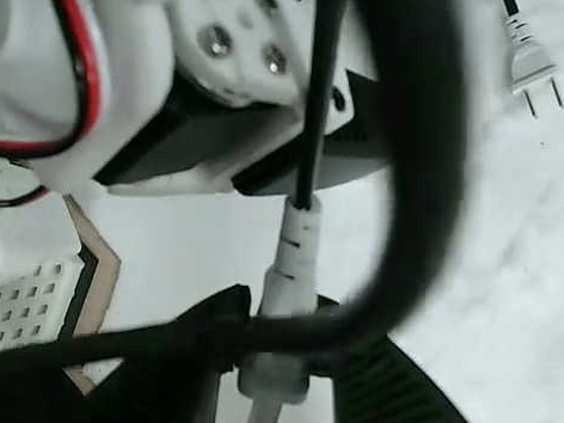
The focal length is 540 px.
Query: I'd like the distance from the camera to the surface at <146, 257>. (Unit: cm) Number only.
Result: 28.2
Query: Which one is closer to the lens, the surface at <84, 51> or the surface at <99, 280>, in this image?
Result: surface at <84, 51>
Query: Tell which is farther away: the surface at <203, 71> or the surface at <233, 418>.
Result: surface at <233, 418>
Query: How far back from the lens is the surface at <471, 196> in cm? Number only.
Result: 27.5
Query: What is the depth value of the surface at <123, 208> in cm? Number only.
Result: 28.4
